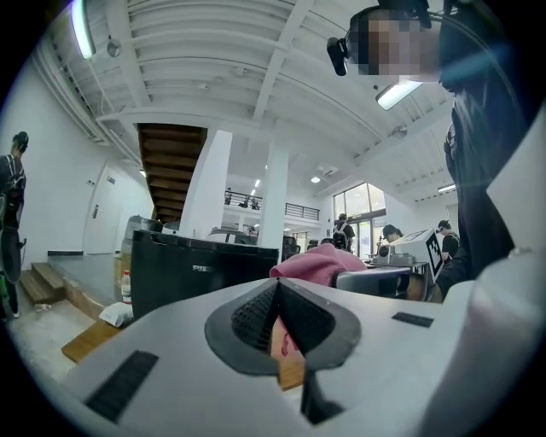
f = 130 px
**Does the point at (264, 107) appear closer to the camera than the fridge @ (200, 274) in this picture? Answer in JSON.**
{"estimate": false}

